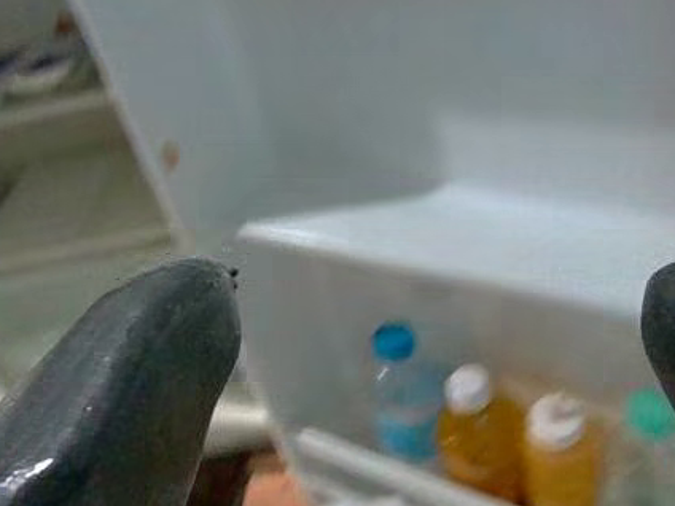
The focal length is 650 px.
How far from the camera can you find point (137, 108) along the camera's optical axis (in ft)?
1.331

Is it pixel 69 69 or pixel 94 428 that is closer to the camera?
pixel 94 428

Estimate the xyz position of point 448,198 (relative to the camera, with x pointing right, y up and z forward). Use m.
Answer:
(0.070, 0.035, 0.408)

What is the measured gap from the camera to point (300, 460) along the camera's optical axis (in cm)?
60.4

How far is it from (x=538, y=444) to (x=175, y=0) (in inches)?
15.06

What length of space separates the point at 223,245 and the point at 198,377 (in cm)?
38.6

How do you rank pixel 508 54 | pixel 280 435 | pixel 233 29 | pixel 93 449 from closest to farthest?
1. pixel 93 449
2. pixel 508 54
3. pixel 233 29
4. pixel 280 435

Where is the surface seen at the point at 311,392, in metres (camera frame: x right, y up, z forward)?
(-0.022, -0.118, 0.560)

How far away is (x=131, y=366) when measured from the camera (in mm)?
69

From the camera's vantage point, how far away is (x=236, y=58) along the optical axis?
419mm

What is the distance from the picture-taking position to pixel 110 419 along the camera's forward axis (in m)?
0.065

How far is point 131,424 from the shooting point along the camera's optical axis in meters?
0.068

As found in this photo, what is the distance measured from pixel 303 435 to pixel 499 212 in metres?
0.297

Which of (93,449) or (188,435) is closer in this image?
(93,449)

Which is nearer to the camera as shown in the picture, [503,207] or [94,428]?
[94,428]

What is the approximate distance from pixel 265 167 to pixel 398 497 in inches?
12.29

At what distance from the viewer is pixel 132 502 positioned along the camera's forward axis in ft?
0.228

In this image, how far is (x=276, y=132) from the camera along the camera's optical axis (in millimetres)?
450

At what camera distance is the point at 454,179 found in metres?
0.404

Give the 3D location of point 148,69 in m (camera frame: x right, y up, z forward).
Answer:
(-0.111, 0.109, 0.397)

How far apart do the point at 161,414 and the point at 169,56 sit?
0.359 m

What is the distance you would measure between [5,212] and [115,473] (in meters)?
0.898

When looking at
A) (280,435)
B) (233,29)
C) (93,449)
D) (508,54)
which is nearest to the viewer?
(93,449)
